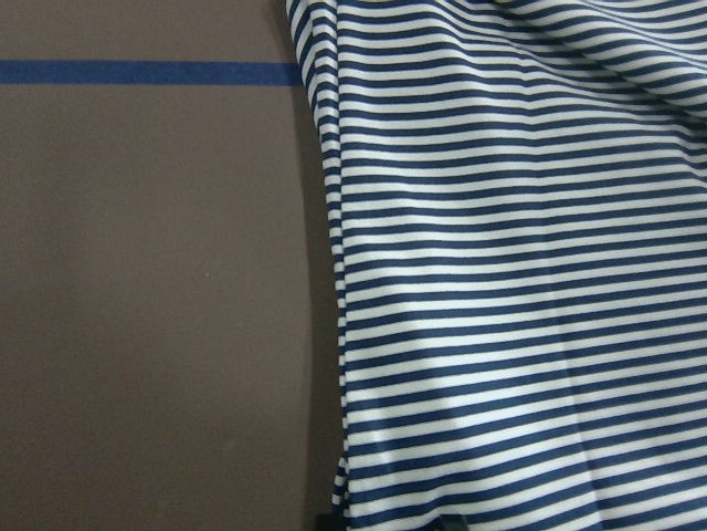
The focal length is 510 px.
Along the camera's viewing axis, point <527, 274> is 201 mm out.
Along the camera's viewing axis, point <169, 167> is 195 mm out.
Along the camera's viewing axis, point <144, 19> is 208 mm out.
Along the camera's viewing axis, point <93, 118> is 196 mm out.
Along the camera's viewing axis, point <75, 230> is 185 mm out.
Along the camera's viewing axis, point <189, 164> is 197 mm out.
